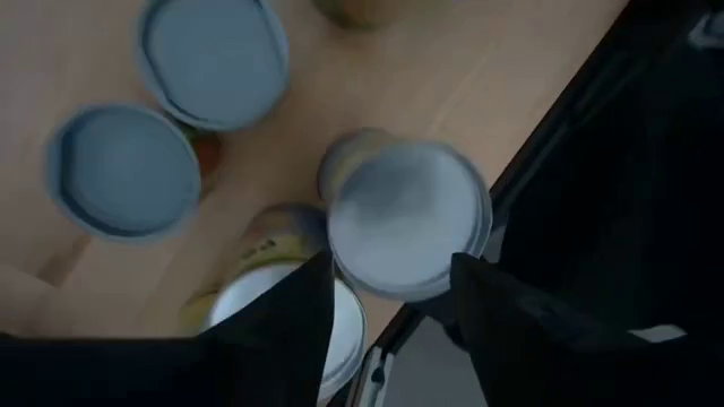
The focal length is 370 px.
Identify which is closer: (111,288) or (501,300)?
(501,300)

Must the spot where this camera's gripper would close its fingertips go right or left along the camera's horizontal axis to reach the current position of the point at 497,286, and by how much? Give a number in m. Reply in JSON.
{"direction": "right", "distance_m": 0.019}

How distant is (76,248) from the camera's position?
0.217 m

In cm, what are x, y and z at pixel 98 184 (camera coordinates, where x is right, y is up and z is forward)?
(-11.9, 1.0, 16.3)

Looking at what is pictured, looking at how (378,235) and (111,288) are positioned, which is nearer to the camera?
(378,235)

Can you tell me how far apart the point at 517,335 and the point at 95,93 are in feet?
0.776

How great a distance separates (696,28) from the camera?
21.7 centimetres

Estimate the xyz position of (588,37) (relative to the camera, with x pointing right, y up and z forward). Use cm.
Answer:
(14.9, 11.3, 24.1)

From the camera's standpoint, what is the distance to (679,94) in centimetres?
24.5

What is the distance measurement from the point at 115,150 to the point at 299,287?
135 millimetres

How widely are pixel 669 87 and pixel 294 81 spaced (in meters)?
0.247

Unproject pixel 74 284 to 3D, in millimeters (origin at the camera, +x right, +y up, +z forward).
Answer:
(-178, -47, 222)

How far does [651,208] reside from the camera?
0.894 feet

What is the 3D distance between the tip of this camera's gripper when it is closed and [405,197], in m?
0.045

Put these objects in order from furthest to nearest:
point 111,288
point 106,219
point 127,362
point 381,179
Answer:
point 111,288
point 106,219
point 381,179
point 127,362

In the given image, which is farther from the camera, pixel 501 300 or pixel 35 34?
pixel 35 34

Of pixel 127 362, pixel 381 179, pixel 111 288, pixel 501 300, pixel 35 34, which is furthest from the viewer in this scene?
pixel 111 288

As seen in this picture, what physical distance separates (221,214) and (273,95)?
96 mm

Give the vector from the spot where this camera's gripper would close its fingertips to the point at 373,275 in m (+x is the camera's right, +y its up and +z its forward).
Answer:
(-0.006, -0.009, 0.042)

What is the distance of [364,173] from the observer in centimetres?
14.2

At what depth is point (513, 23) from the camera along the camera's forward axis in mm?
230

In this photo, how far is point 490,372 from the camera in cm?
8.0

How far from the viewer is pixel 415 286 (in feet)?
0.514

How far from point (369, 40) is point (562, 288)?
0.780 ft

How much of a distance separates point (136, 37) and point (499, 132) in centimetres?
21.2

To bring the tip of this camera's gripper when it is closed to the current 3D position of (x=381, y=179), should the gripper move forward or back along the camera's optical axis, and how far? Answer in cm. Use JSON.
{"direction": "forward", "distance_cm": 3.4}

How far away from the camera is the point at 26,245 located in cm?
21.2
